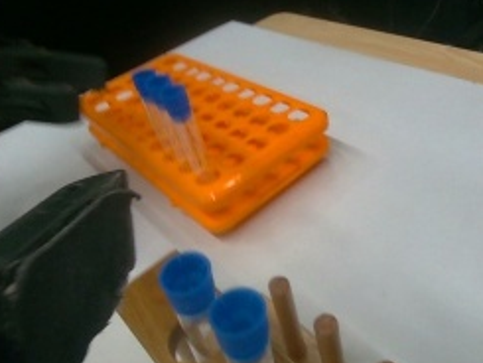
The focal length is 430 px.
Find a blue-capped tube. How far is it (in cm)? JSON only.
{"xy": [239, 318], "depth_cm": 11.8}
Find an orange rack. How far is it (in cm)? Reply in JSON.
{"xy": [263, 129], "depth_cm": 33.0}
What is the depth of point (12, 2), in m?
0.92
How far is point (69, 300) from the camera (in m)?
0.07
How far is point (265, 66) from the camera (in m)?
0.53
